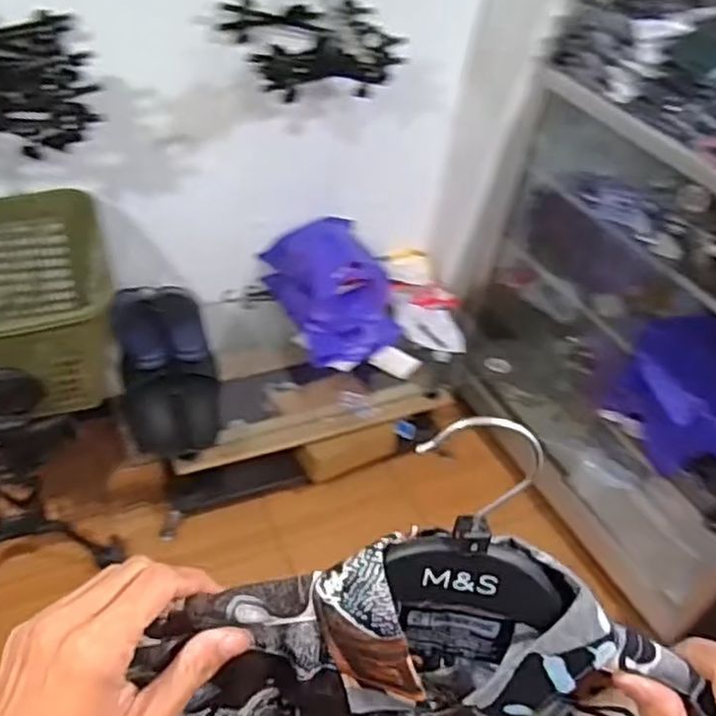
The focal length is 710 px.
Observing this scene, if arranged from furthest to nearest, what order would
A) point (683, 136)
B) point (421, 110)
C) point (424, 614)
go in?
1. point (421, 110)
2. point (683, 136)
3. point (424, 614)

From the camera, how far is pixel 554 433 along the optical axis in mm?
1954

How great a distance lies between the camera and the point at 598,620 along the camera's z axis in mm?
322

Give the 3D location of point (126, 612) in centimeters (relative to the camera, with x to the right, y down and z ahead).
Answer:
(-10.8, 11.8, 31.7)

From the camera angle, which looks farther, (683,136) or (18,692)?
(683,136)

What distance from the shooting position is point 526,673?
0.34 meters

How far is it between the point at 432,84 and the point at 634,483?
1.18 metres

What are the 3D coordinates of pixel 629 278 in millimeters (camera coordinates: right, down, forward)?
(772, -223, 2134)

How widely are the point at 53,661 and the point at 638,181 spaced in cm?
154.4

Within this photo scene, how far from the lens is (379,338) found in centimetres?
185.7

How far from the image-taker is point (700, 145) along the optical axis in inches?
53.41

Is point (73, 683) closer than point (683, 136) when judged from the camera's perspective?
Yes

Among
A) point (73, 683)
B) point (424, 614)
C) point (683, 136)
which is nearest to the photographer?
point (73, 683)

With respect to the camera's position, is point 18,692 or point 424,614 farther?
point 424,614

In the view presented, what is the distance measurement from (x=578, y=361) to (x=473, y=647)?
1.66 m

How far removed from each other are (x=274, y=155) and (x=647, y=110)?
0.80m

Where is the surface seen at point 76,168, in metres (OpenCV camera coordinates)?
(-0.615, -0.406, 1.513)

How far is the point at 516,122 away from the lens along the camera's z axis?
1707 millimetres

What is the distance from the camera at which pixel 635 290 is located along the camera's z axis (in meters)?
2.05

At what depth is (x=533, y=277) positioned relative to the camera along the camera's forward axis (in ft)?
6.89

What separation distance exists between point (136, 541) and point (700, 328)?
4.462ft

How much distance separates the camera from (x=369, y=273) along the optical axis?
69.13 inches

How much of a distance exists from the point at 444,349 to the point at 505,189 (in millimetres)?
421
